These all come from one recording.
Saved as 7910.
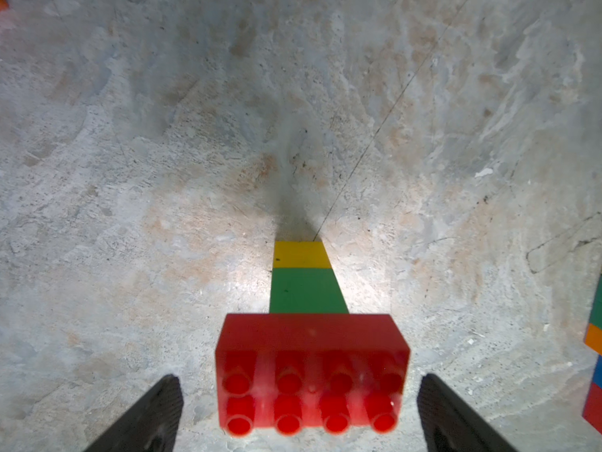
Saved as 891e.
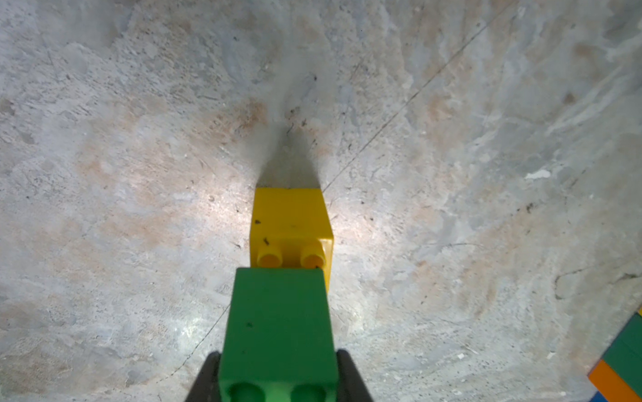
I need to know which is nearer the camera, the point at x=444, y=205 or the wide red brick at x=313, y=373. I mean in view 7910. The wide red brick at x=313, y=373
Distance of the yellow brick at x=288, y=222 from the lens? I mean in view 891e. 12.7 centimetres
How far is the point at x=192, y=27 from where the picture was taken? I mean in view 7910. 14.3 centimetres
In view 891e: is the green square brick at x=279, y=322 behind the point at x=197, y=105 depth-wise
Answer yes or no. No
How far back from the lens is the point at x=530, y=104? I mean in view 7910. 16.3 centimetres
